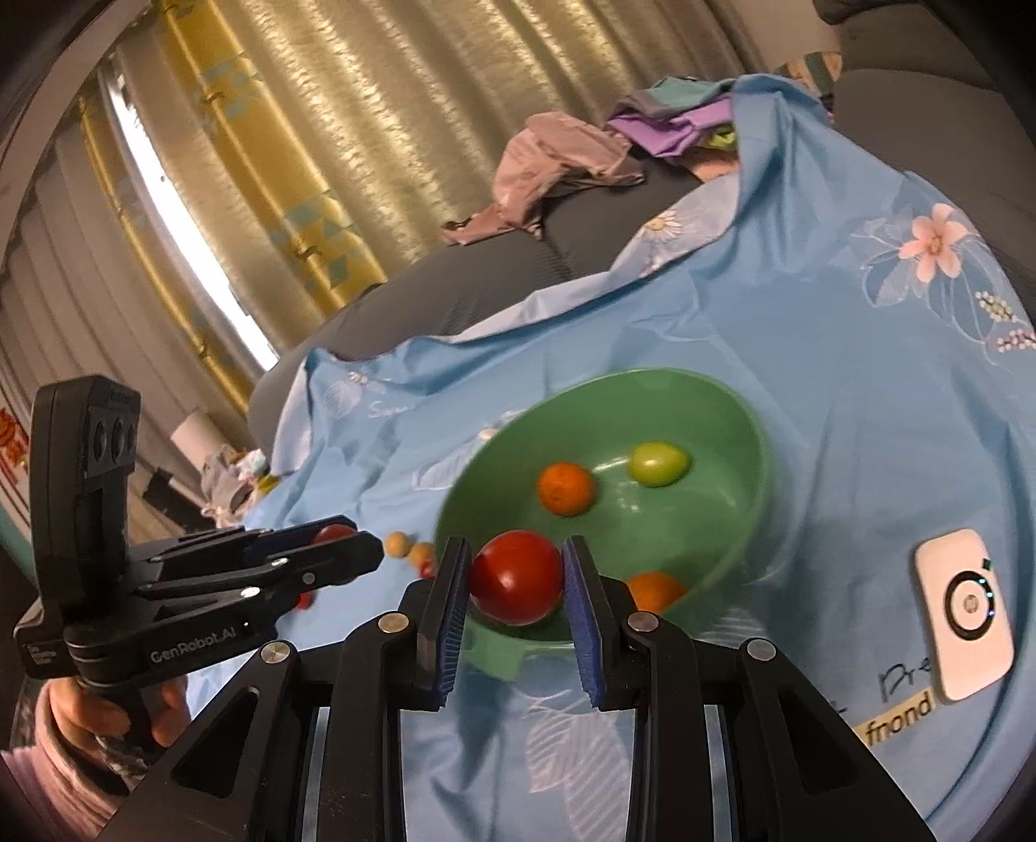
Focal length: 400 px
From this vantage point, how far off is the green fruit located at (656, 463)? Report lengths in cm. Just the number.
27.0
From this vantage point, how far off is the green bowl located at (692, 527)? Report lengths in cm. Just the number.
23.9
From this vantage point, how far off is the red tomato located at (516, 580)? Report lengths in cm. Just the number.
11.0
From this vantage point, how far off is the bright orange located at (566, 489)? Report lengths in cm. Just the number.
28.8
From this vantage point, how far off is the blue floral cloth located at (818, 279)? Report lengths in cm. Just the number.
36.9
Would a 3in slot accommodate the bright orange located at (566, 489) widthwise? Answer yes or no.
yes
